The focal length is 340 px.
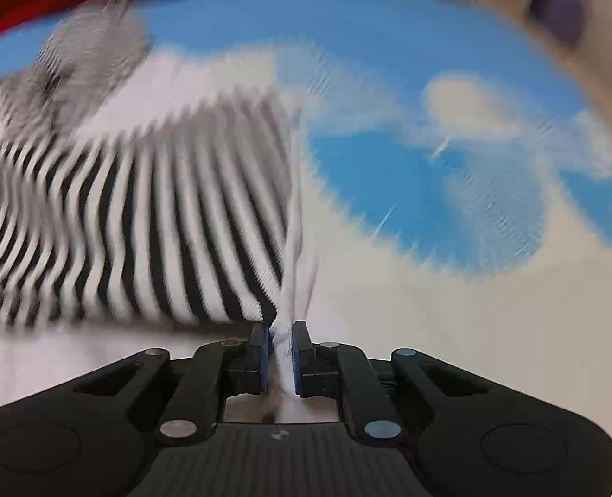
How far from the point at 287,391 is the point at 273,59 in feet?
1.22

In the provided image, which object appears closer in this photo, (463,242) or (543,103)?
(463,242)

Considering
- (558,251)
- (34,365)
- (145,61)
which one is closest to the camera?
(34,365)

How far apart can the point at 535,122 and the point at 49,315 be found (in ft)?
1.89

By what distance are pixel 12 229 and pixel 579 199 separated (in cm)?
55.9

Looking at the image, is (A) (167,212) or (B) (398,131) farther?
(B) (398,131)

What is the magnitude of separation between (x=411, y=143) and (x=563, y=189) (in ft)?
0.66

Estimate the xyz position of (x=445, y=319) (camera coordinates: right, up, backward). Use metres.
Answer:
(0.093, -0.047, -0.216)

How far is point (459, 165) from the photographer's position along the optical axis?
0.31m

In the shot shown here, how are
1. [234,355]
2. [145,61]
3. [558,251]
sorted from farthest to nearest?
[145,61] > [558,251] > [234,355]

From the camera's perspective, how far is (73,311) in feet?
0.57

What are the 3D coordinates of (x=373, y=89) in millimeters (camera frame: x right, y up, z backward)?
(79, 178, -362)

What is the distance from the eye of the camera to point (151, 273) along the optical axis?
0.643ft

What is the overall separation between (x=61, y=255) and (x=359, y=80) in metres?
0.35

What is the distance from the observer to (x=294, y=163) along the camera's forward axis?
0.28 m

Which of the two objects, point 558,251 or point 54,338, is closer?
point 54,338

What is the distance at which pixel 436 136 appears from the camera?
0.33 metres

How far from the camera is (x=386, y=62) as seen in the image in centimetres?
41.0

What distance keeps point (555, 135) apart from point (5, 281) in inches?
24.75

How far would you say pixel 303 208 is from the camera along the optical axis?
9.67 inches

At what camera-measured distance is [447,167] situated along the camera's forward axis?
11.86 inches

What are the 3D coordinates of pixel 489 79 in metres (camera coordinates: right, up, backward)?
(0.288, 0.257, -0.442)

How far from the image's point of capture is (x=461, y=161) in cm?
31.0
